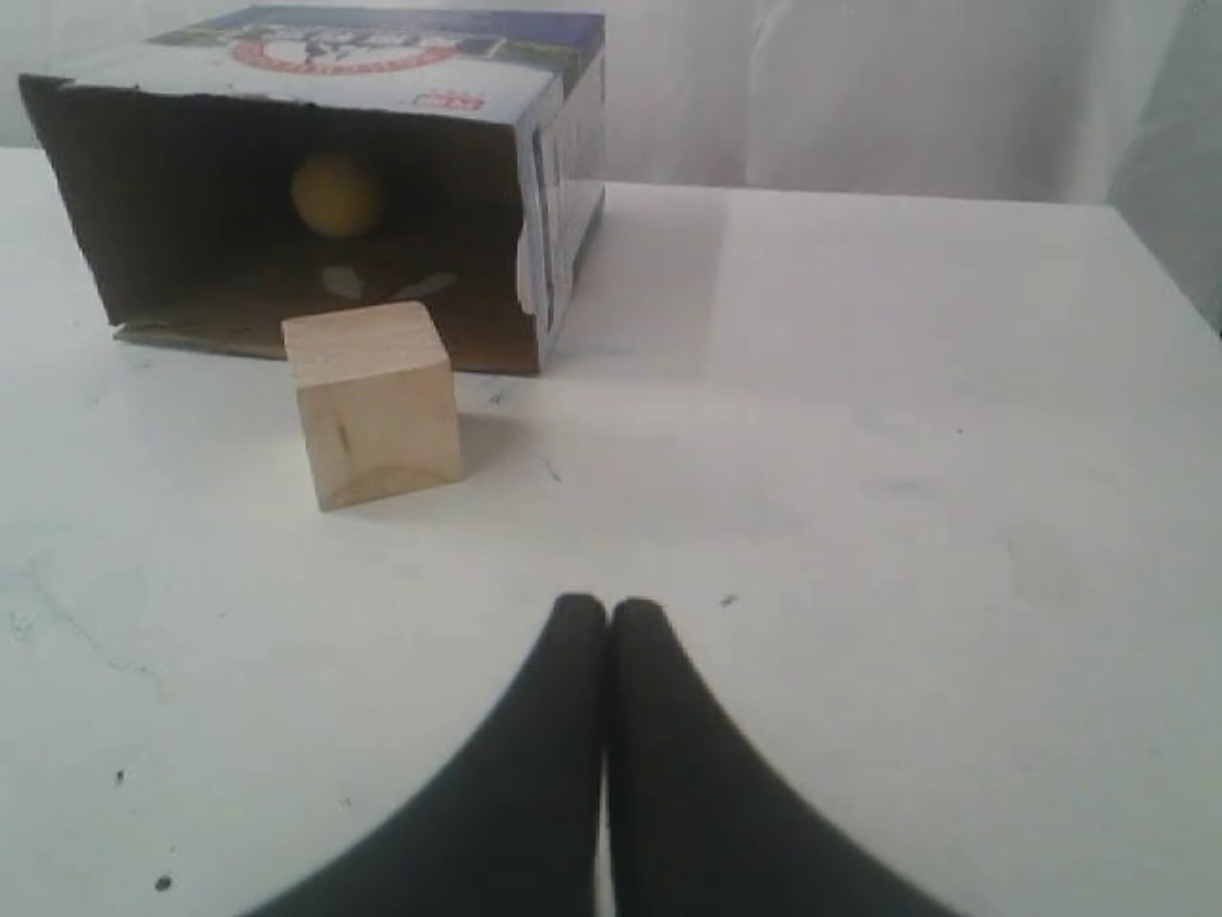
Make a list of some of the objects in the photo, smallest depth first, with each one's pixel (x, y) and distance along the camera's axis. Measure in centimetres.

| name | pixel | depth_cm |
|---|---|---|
| wooden block | [377, 400] | 37.2 |
| open cardboard box | [505, 42] | 52.5 |
| yellow ball | [335, 195] | 59.8 |

